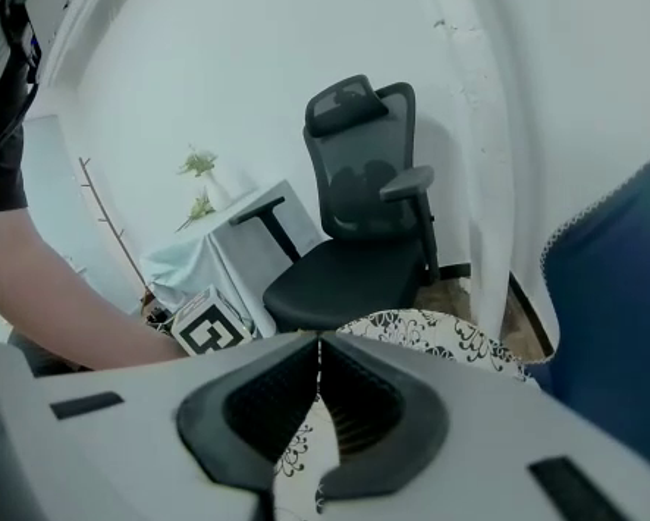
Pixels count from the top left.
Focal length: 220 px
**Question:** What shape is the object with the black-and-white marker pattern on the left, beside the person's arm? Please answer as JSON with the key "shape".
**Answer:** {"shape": "cube"}

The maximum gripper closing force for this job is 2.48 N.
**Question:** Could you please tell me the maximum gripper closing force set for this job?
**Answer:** 2.48 N

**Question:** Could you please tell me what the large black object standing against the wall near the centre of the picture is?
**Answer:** An office chair

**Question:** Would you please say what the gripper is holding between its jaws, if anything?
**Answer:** Nothing, the jaws look empty

**Question:** Estimate the camera's range to the cushion seen at <212, 323>. (Unit: mm) Roughly is fine. Digits only.
**Answer:** 222

**Question:** What is the direct line distance between the surface at <245, 179> and the cushion seen at <212, 323>, in mm? Roughly is fine. Digits only.
**Answer:** 1180

